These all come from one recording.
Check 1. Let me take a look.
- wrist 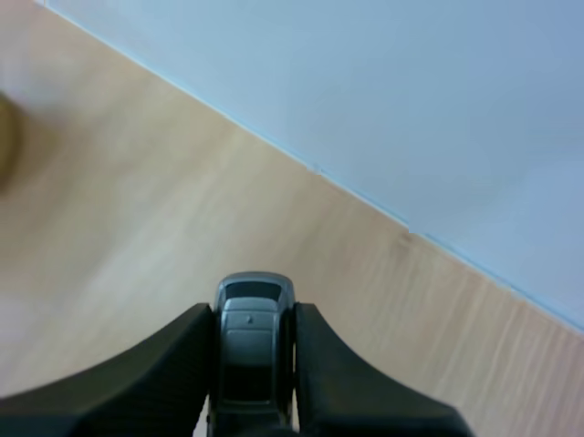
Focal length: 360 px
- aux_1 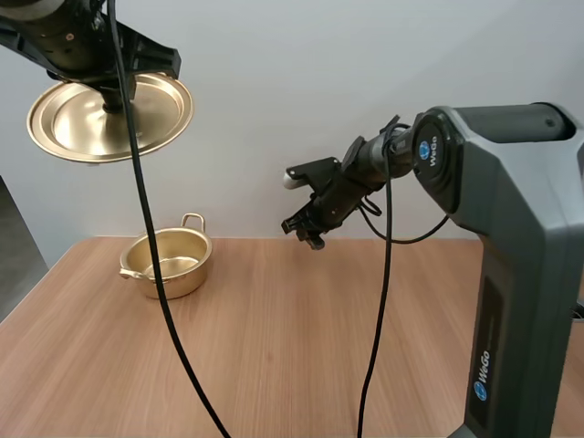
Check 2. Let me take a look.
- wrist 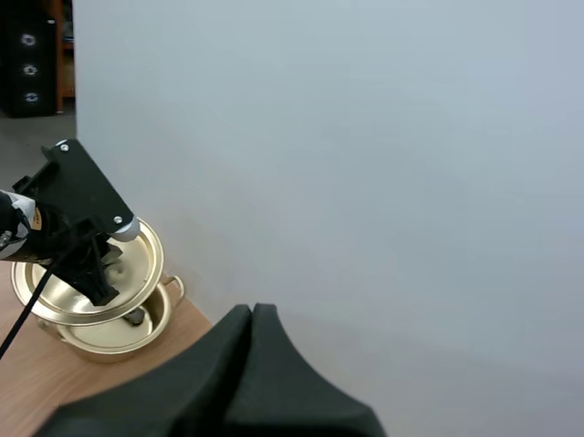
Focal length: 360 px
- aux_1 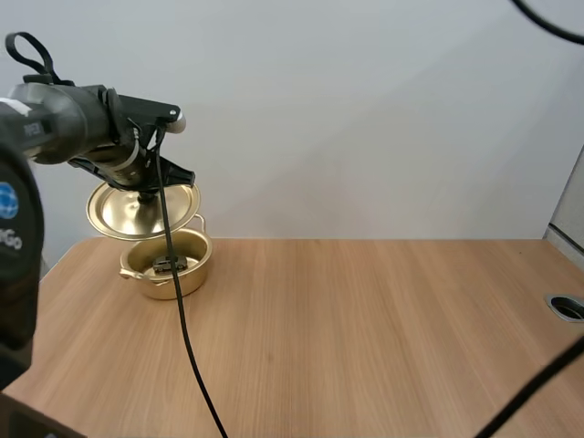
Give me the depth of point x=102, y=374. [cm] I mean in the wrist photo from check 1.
about 6.7cm

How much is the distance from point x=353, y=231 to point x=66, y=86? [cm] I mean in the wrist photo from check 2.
about 205.7cm

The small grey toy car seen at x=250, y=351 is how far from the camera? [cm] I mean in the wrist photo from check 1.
about 10.1cm

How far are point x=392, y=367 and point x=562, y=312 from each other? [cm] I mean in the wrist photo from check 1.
about 9.6cm

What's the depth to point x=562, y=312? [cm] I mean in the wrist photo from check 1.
about 18.8cm

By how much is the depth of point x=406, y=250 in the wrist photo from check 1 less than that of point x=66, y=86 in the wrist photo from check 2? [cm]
165.3cm

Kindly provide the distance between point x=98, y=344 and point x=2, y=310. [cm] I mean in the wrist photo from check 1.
about 6.0cm

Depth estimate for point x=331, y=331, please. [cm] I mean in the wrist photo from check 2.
about 50.2cm

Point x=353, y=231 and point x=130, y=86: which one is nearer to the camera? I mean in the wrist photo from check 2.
point x=353, y=231

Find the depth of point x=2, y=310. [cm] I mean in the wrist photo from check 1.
about 19.6cm

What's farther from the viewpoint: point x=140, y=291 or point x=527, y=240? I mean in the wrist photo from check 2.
point x=140, y=291

